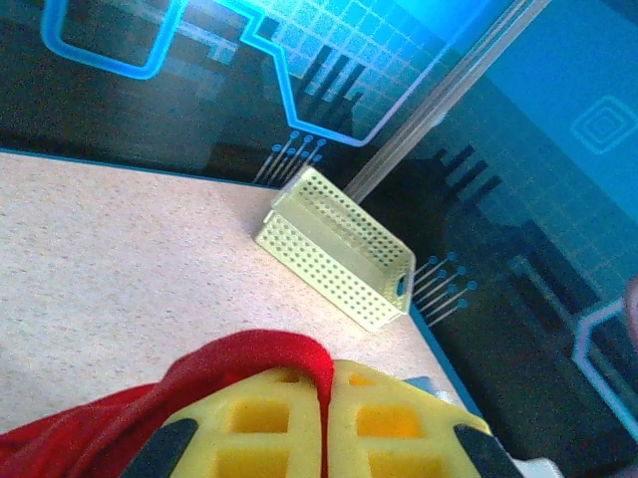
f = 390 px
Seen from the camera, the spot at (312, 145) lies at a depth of 78.7 centimetres.
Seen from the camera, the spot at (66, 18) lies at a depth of 42.7 centimetres.
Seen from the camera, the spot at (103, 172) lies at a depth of 56.5 centimetres.
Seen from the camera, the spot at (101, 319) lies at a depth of 43.1 centimetres.
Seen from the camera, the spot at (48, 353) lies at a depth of 37.9 centimetres.
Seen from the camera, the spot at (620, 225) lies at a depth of 61.2 centimetres.
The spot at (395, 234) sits 90.6 centimetres from the camera.
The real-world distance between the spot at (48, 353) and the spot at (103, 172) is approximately 28.4 centimetres.
